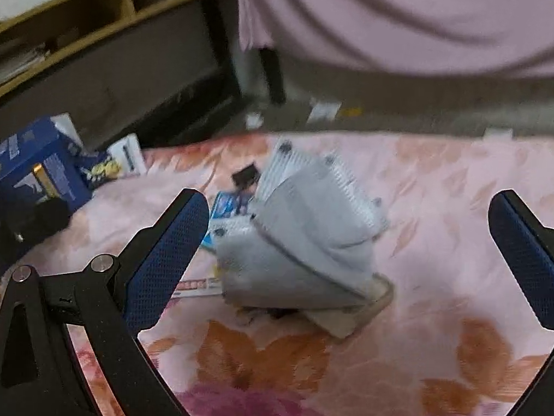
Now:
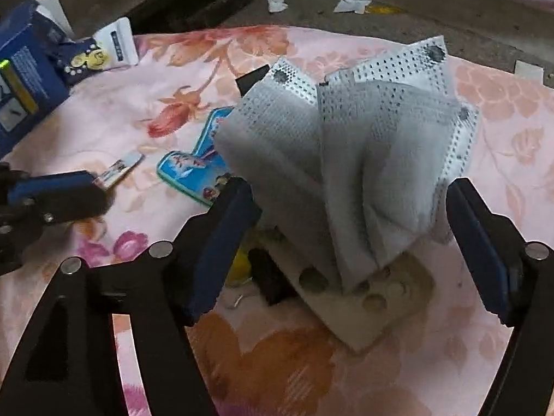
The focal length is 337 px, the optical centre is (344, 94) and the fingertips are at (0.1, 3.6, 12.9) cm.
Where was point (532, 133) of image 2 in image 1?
[459, 173]
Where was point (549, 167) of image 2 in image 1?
[475, 194]
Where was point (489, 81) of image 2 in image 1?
[419, 146]
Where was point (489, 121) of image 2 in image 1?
[424, 173]
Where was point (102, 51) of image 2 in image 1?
[117, 162]
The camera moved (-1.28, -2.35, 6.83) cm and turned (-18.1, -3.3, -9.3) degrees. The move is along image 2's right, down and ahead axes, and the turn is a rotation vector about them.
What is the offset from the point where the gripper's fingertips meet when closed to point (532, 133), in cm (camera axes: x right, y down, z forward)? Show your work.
Match in image 1: (459, 173)
Lens distortion: too large to triangulate
Depth by eye ~ 16.5 cm
Right of the camera ~ 10.5 cm
Down from the camera ~ 2.1 cm
From the fingertips = (right, down, depth) - fingertips = (10.5, 2.1, 16.5) - (0.1, 3.6, 12.9) = (10.4, -1.5, 3.6) cm
If I closed now, would that point be between the fingertips? no
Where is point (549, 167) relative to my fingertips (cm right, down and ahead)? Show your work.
Match in image 1: (475, 194)
Lens distortion: too large to triangulate
Depth by eye ~ 15.1 cm
Right of the camera ~ 10.8 cm
Down from the camera ~ 3.9 cm
From the fingertips = (right, down, depth) - fingertips = (10.8, 3.9, 15.1) - (0.1, 3.6, 12.9) = (10.7, 0.3, 2.2) cm
If I closed now, would that point be between the fingertips? no
